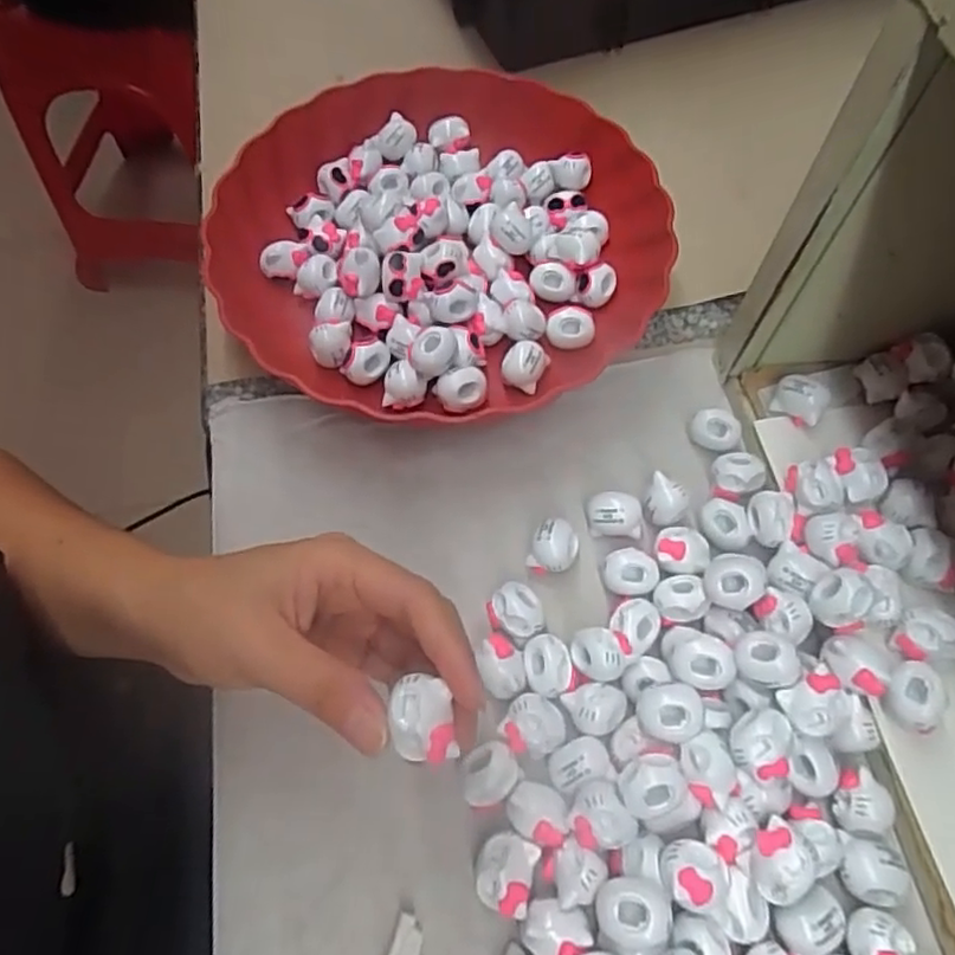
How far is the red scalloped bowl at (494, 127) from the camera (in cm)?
41.9
